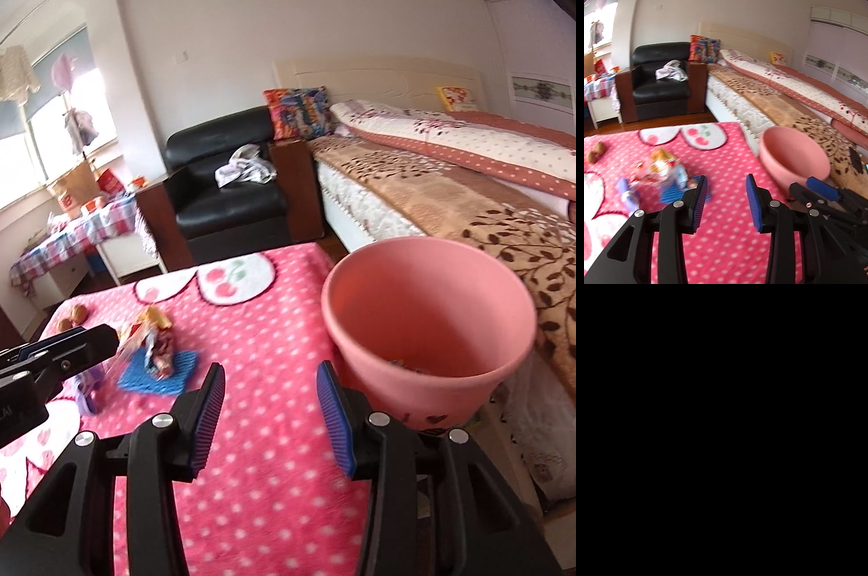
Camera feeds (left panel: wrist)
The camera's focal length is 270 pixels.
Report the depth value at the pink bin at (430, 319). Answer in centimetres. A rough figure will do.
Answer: approx. 36 cm
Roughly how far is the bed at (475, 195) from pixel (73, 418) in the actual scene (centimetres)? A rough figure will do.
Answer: approx. 76 cm
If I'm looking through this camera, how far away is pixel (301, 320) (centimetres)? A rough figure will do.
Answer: approx. 28 cm
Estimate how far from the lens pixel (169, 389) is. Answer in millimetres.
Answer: approx. 238 mm
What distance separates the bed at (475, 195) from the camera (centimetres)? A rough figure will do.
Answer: approx. 44 cm
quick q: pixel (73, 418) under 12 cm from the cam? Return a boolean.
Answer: false
